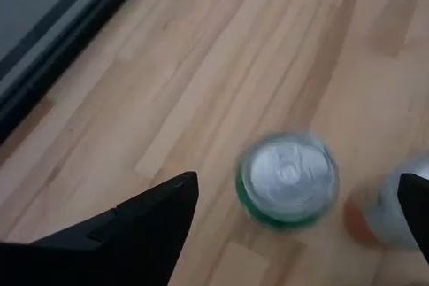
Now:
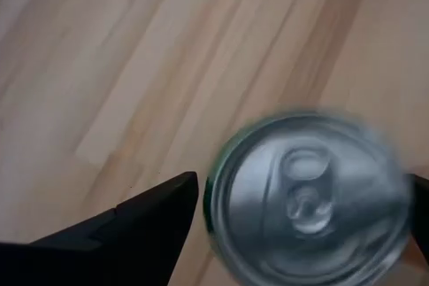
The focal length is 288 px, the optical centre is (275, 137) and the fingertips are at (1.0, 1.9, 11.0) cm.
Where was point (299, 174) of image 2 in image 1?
[289, 158]
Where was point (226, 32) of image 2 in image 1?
[245, 82]
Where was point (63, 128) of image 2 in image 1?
[126, 152]
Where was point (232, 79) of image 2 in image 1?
[248, 114]
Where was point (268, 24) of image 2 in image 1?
[274, 76]
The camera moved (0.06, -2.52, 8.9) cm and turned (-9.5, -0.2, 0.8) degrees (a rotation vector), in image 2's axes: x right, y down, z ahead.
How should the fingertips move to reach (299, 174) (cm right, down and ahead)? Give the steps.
Same point in image 1: (289, 158)
Lens distortion: small
With the camera's turn undone = (289, 158) rotated by (9.5, 0.2, -0.8) degrees = (290, 110)
Disparity in y = 110 - 174 = -64 px
Pixels from centre = 110 - 137 = -27 px
Depth = (focal length · move down - pixels from centre · move ahead) / disparity = (288 · (-2.52) - (-27) · 8.9) / (-64) = (-725.76 - (-240.3)) / (-64) = -485.46 / (-64) = 7.6 cm
Right of the camera = (x - centre x) · depth / focal length = (299 - 275) · 7.6 / 288 = 0.6 cm
Down from the camera = (y - centre y) · depth / focal length = (174 - 137) · 7.6 / 288 = 1.0 cm
From the fingertips = (right, down, depth) - fingertips = (0.6, 1.0, 7.6) - (1.0, 1.9, 11.0) = (-0.4, -0.9, -3.4) cm
Is that point where the fingertips would close? no
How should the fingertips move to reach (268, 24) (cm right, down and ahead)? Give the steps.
Same point in image 1: (274, 76)
Lens distortion: small
With the camera's turn undone = (274, 76) rotated by (9.5, 0.2, -0.8) degrees = (274, 24)
Disparity in x = 274 - 268 = 6 px, too small to triangulate
Estimated depth ≈ 22.6 cm
Right of the camera = (x - centre x) · depth / focal length = (268 - 275) · 22.6 / 288 = -0.5 cm
Down from the camera = (y - centre y) · depth / focal length = (24 - 137) · 22.6 / 288 = -8.9 cm
From the fingertips = (right, down, depth) - fingertips = (-0.5, -8.9, 22.6) - (1.0, 1.9, 11.0) = (-1.5, -10.8, 11.6) cm
Is that point where the fingertips would close? no
